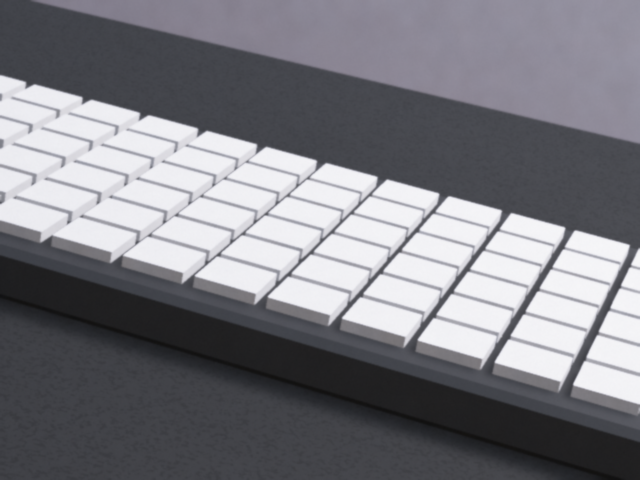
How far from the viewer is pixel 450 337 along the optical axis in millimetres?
461

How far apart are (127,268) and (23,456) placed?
8.1cm

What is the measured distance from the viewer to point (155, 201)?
0.51m

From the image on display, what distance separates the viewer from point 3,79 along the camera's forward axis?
0.59 metres

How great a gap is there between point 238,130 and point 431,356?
0.20m

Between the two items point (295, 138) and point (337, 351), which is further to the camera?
point (295, 138)

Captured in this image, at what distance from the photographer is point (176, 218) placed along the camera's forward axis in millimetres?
503

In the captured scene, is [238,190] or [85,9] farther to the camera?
[85,9]

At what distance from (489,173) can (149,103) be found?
0.12m

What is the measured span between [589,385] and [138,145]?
0.17m

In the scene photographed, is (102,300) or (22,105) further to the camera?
(22,105)

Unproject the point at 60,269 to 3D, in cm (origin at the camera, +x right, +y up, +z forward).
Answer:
(-6.3, -0.7, 46.8)

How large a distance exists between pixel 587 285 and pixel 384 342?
0.257ft

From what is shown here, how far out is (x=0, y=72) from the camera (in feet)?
2.15

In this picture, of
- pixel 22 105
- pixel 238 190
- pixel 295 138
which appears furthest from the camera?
pixel 295 138

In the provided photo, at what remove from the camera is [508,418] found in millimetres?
444

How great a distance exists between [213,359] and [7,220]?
2.53 inches

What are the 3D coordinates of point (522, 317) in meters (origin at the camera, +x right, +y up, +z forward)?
(0.051, -0.019, 0.482)

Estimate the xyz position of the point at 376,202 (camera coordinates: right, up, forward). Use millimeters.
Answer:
(16, 11, 544)

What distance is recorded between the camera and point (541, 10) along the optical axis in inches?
108.83

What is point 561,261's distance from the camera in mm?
526

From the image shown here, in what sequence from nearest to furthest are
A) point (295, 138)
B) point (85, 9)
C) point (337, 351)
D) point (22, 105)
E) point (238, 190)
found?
1. point (337, 351)
2. point (238, 190)
3. point (22, 105)
4. point (295, 138)
5. point (85, 9)

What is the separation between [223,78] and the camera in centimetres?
69.7
